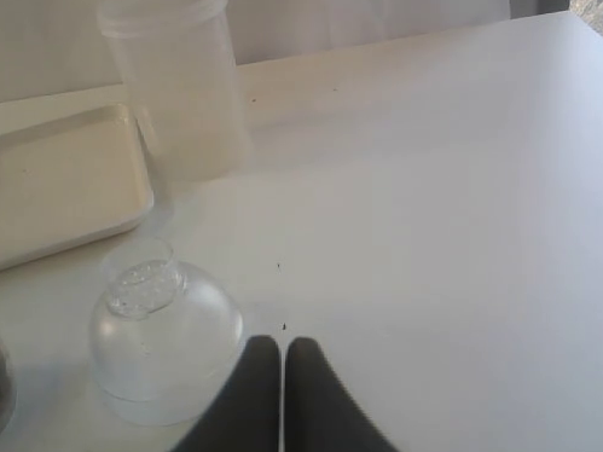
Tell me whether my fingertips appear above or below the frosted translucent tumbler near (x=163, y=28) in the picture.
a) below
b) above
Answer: a
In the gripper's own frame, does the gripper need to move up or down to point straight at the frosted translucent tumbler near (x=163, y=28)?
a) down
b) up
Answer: b
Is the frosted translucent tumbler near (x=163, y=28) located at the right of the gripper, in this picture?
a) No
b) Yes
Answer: a
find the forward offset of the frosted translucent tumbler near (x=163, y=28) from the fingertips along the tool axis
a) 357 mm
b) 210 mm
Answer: a
